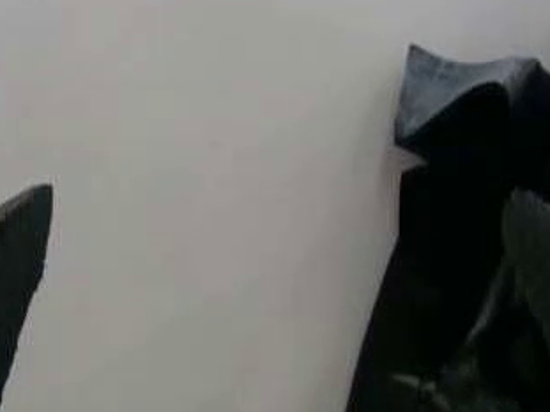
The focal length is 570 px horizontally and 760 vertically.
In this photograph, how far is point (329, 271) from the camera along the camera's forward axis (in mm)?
521

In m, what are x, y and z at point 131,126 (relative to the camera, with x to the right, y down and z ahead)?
(-0.122, -0.051, 0.482)

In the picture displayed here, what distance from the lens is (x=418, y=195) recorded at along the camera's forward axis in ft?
1.612

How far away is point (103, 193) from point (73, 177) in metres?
0.028

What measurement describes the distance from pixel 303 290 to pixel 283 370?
0.059 m

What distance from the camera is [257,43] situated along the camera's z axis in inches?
19.09

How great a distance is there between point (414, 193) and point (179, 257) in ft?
0.679

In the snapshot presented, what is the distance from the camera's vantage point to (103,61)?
47.2 centimetres

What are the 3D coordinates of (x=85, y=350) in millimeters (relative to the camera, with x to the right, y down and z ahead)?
(-171, 99, 506)

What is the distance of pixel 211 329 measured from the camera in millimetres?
517

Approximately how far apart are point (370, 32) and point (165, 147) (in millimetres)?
189

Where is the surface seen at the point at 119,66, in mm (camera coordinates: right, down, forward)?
(-131, -88, 474)

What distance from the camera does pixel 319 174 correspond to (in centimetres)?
50.7

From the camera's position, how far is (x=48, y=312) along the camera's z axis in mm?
497

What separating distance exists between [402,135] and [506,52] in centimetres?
11.2

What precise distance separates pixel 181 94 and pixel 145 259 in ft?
0.370

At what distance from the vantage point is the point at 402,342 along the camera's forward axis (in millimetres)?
494

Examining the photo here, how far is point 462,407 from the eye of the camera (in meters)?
0.499
